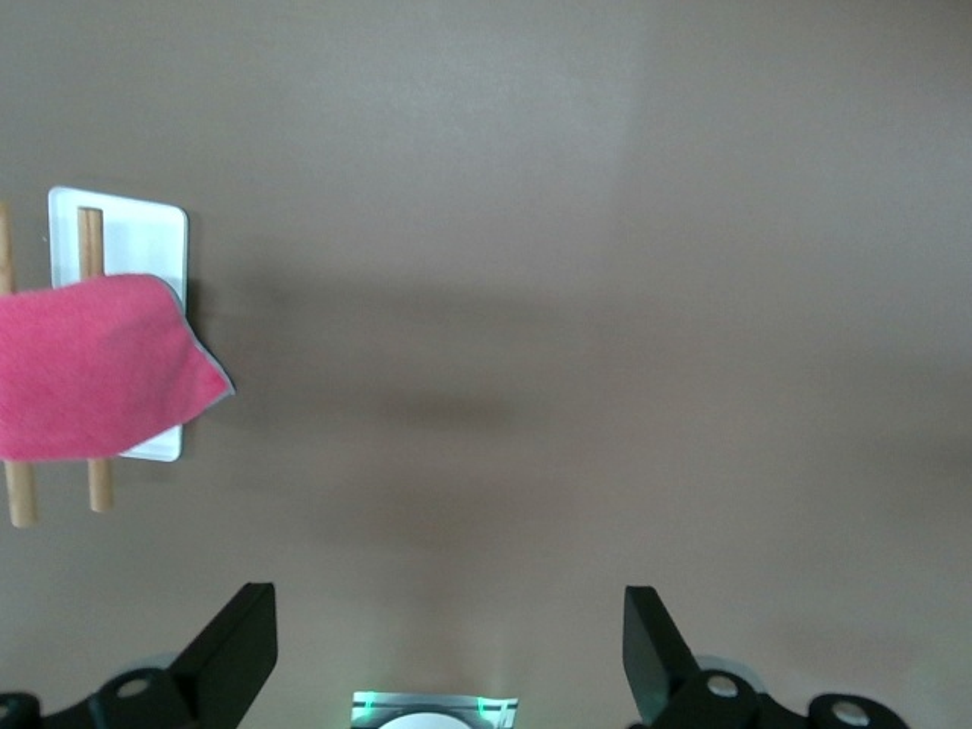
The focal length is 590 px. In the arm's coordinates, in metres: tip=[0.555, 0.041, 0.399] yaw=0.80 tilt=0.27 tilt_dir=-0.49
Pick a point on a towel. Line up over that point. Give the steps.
Towel: pixel (107, 368)
Spot straight below the gripper: (443, 290)
Error right in the image ≈ -0.251 m
Error up in the image ≈ -0.025 m
Image right, in the arm's axes = (cos(yaw), sin(yaw)) = (cos(0.80), sin(0.80)) = (0.697, 0.717)
Image up, in the arm's axes = (-sin(yaw), cos(yaw)) = (-0.717, 0.697)
Move = error right · image right + error up · image up = -0.251 · (0.697, 0.717) + (-0.025) · (-0.717, 0.697) = (-0.157, -0.197) m
Goal = tip + move = (0.555, 0.041) + (-0.157, -0.197) = (0.398, -0.156) m
Distance to move = √((-0.157)² + (-0.197)²) = 0.252 m
Lined up already (within 0.02 m)? 0.252 ≥ 0.02, so no
